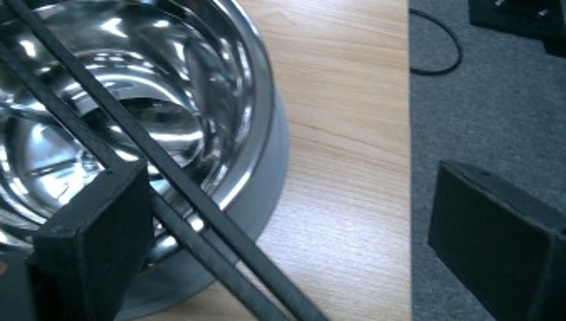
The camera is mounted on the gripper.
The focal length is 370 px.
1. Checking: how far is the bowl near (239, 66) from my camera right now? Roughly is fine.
Judging by eye, the bowl near (239, 66) is 139 millimetres from the camera.
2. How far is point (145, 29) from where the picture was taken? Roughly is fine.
The camera sees point (145, 29) at a depth of 161 millimetres.
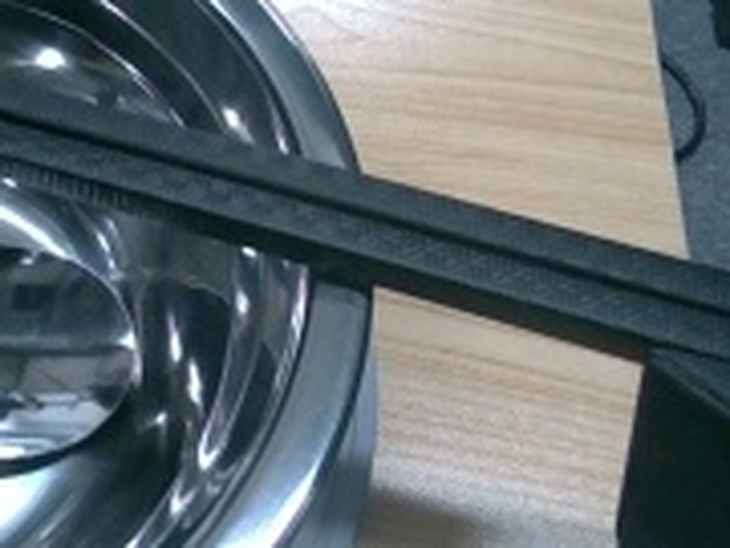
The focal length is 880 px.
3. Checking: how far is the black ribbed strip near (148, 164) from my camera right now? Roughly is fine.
Judging by eye, the black ribbed strip near (148, 164) is 89 millimetres from the camera.
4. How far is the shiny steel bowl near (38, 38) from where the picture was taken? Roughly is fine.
The camera sees the shiny steel bowl near (38, 38) at a depth of 137 millimetres.
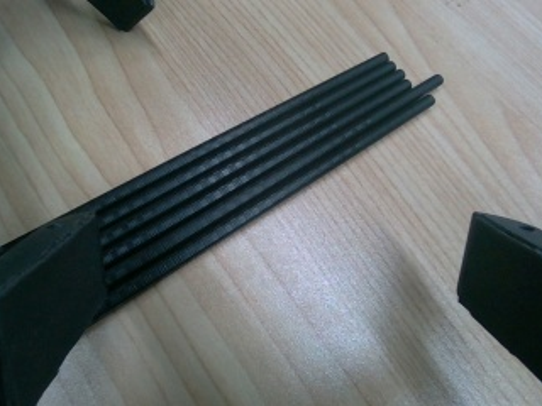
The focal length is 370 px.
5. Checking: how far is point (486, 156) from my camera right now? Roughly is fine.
Judging by eye, point (486, 156) is 130 millimetres from the camera.
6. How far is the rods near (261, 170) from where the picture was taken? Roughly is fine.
The camera sees the rods near (261, 170) at a depth of 116 millimetres.
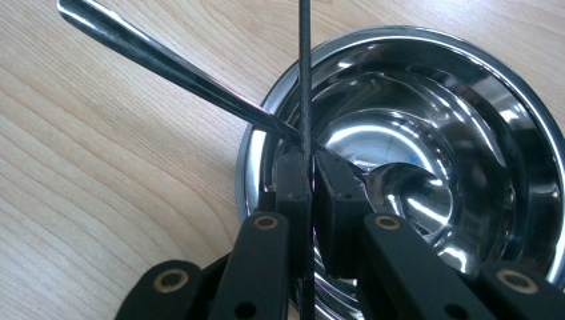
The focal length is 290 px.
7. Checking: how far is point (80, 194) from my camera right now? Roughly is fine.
Judging by eye, point (80, 194) is 156 millimetres from the camera.
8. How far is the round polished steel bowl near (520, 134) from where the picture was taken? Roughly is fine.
The camera sees the round polished steel bowl near (520, 134) at a depth of 130 millimetres.
